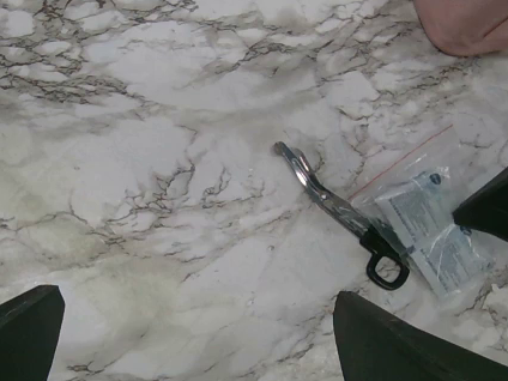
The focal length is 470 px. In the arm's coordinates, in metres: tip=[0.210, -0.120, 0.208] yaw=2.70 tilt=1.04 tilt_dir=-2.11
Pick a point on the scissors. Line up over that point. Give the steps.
Scissors: pixel (333, 205)
Where the gripper would land: (162, 311)
Gap right in the picture ≈ 0.133 m
Gap up in the picture ≈ 0.082 m
Picture right, in the arm's axes = (cos(yaw), sin(yaw)) = (cos(2.70), sin(2.70)) = (-0.904, 0.427)
Picture up, in the arm's axes = (-sin(yaw), cos(yaw)) = (-0.427, -0.904)
Move = gap right * picture right + gap up * picture up = 0.133 * (-0.904, 0.427) + 0.082 * (-0.427, -0.904) = (-0.155, -0.017) m
Target = tip + move = (0.210, -0.120) + (-0.155, -0.017) = (0.055, -0.137) m
Length of the move = sqrt((-0.155)^2 + (-0.017)^2) = 0.156 m
Lined up before moving (within 0.02 m)? 0.156 >= 0.02, so no
